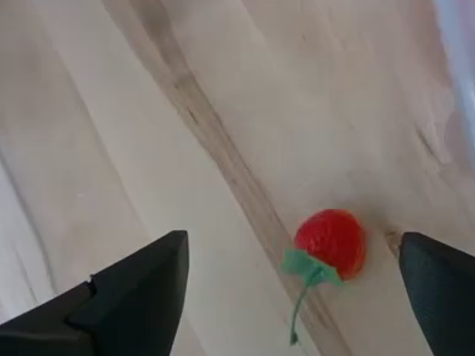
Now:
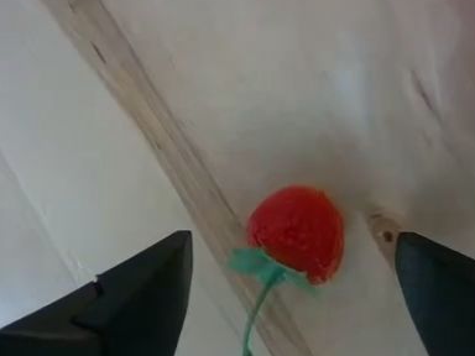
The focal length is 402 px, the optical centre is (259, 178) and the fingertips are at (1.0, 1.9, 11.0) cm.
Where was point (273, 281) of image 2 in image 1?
[313, 278]
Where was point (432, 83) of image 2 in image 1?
[431, 133]
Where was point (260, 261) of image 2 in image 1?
[304, 264]
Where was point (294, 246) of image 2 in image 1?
[328, 252]
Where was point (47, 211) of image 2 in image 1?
[152, 227]
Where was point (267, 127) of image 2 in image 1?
[310, 168]
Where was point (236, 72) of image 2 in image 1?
[288, 129]
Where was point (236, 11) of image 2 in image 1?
[288, 87]
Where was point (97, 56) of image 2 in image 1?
[191, 118]
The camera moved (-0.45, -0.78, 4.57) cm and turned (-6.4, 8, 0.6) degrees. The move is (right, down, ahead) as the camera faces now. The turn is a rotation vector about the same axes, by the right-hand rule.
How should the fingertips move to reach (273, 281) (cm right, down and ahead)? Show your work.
In image 1: (313, 278)
Lens distortion: small
With the camera's turn undone = (313, 278) rotated by (6.4, -8, -0.6) degrees = (257, 230)
Parallax in y = 230 - 281 = -51 px
Pixels from centre = 230 - 178 = 52 px
Depth = (focal length × move down - pixels from centre × move ahead) / parallax = (402 × (-0.78) - 52 × 4.57) / (-51) = (-313.56 - 237.64) / (-51) = -551.2 / (-51) = 10.8 cm
Right of the camera = (x - centre x) × depth / focal length = (273 - 259) × 10.8 / 402 = 0.4 cm
Down from the camera = (y - centre y) × depth / focal length = (281 - 178) × 10.8 / 402 = 2.8 cm
Offset = (right, down, depth) - fingertips = (0.4, 2.8, 10.8) - (1.0, 1.9, 11.0) = (-0.6, 0.9, -0.2) cm
Between the fingers? yes
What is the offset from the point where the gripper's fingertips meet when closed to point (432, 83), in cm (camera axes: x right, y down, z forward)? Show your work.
In image 1: (431, 133)
Lens distortion: small
With the camera's turn undone = (431, 133) rotated by (6.4, -8, -0.6) degrees = (370, 89)
Parallax in x = 370 - 432 = -62 px
Pixels from centre = 370 - 259 = 111 px
Depth = (focal length × move right - pixels from centre × move ahead) / parallax = (402 × (-0.45) - 111 × 4.57) / (-62) = (-180.9 - 507.27) / (-62) = -688.17 / (-62) = 11.1 cm
Right of the camera = (x - centre x) × depth / focal length = (432 - 259) × 11.1 / 402 = 4.8 cm
Down from the camera = (y - centre y) × depth / focal length = (83 - 178) × 11.1 / 402 = -2.6 cm
Offset = (right, down, depth) - fingertips = (4.8, -2.6, 11.1) - (1.0, 1.9, 11.0) = (3.8, -4.5, 0.1) cm
Between the fingers? no
